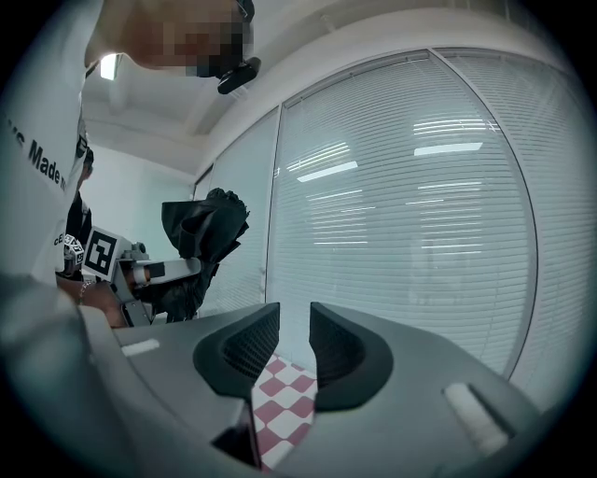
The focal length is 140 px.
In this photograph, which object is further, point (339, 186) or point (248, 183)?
point (248, 183)

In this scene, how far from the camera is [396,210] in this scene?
444mm

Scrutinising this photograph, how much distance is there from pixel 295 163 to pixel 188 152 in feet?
10.081

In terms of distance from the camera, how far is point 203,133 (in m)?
2.326

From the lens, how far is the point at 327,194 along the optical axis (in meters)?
0.621

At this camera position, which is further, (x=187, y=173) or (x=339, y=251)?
(x=187, y=173)

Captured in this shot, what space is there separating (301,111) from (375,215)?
0.913 meters

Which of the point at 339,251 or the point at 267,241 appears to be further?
the point at 267,241

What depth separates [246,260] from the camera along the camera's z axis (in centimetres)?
94.0

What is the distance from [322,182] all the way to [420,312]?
662 mm

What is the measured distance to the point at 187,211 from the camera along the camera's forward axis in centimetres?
17.5

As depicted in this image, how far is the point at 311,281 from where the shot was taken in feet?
2.029

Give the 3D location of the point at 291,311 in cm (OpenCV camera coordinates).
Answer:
(-3.6, 37.4, 65.8)

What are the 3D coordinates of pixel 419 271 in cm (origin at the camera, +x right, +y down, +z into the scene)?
(40.1, 11.5, 37.8)

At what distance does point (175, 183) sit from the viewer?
6.879 ft

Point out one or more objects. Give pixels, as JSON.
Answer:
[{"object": "umbrella", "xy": [201, 233]}]

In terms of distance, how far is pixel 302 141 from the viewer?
0.761 meters

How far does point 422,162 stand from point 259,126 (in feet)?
4.465
